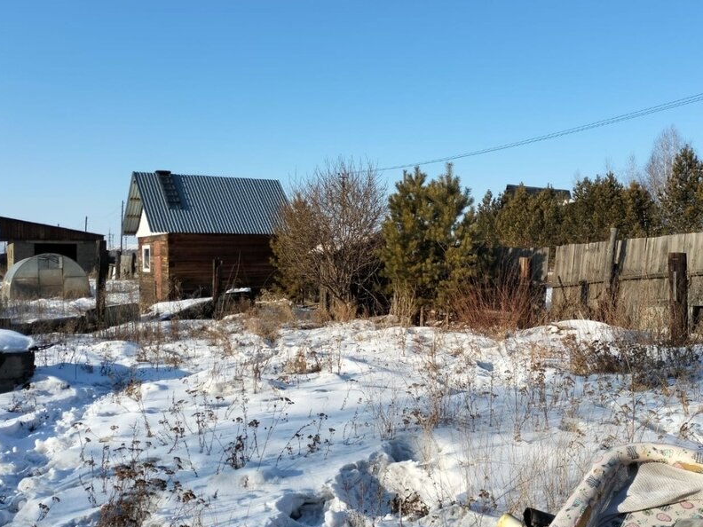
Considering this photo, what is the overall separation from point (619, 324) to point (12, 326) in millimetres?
11141

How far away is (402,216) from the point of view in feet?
44.0

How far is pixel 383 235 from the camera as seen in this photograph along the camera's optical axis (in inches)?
590

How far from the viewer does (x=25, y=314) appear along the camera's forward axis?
655 inches

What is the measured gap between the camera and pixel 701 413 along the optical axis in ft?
16.8

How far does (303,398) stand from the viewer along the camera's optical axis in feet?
20.4

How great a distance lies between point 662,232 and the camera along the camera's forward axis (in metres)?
20.3

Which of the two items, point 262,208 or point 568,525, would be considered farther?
point 262,208

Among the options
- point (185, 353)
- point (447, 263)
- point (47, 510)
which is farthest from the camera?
point (447, 263)

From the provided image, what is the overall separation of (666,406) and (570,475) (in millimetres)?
1983

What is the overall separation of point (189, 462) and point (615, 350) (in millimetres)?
5081

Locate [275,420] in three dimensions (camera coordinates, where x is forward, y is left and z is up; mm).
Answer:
(5533, 656, -1370)

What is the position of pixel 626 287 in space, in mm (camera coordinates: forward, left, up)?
(10881, -4837, -413)

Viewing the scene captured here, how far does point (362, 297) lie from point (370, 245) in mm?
1403

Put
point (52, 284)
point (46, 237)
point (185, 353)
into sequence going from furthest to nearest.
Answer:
1. point (46, 237)
2. point (52, 284)
3. point (185, 353)

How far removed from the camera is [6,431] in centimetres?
570

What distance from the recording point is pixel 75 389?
7.40 meters

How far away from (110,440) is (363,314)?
32.9ft

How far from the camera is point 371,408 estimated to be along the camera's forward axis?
5696 millimetres

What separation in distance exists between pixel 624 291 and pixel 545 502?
25.8ft

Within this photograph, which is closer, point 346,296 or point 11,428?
point 11,428

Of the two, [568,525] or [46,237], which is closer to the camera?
[568,525]

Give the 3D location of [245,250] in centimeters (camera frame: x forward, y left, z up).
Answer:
(2345, 385, 46)
